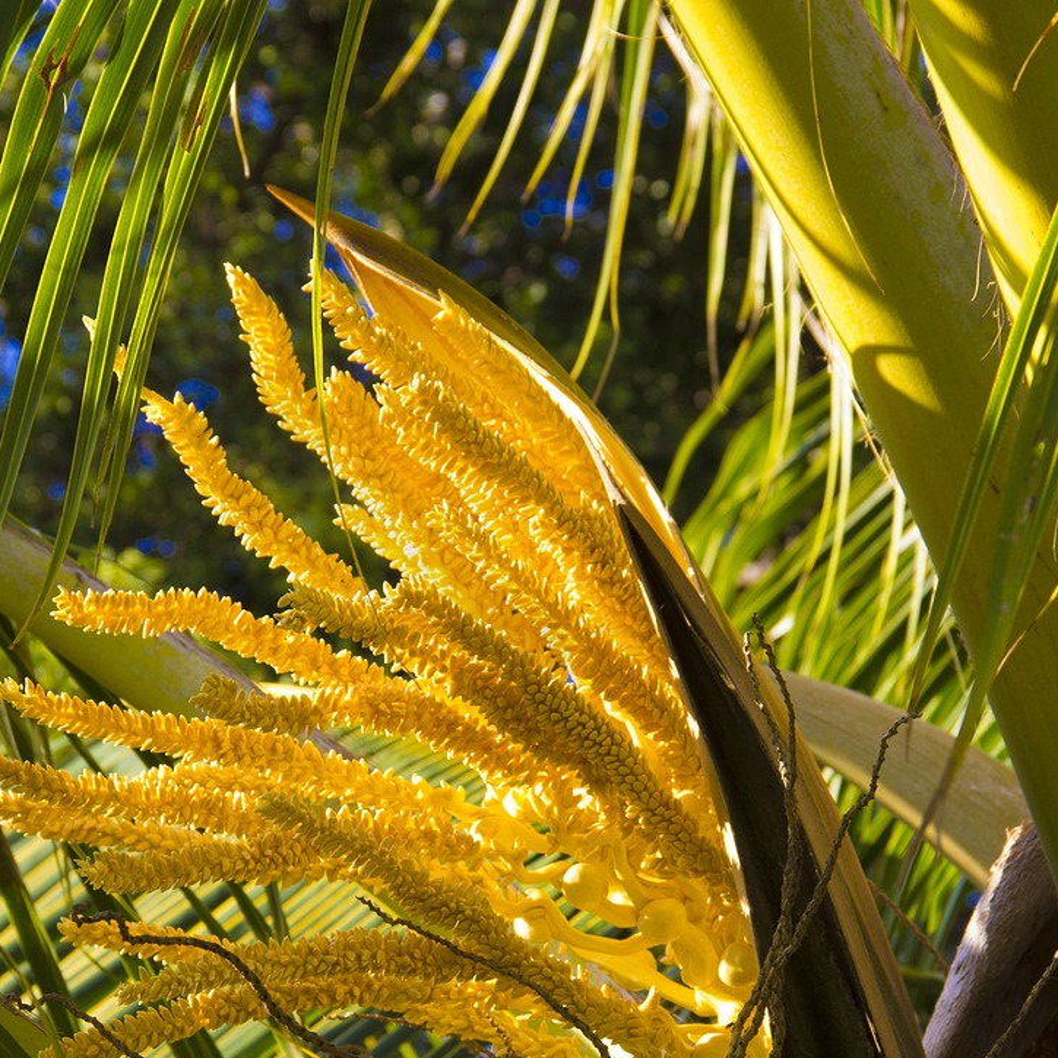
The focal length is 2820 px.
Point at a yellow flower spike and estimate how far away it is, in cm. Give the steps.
Position in the image: (241, 497)
Opposite edges: (142, 393), (335, 589)
Size in pixels = √((335 − 142)² + (589 − 393)²) = 275 px
Actual size ≈ 15.3 cm
Distance from the camera = focal length × actual size ÷ size in pixels = 2820 × 15.3 ÷ 275 = 156.9 cm
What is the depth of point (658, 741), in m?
1.621
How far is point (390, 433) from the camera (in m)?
1.579
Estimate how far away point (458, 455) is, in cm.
155.4
